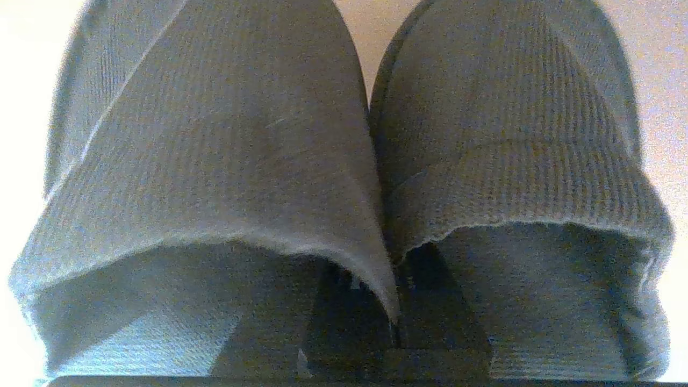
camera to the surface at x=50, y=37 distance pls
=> 8 inches.
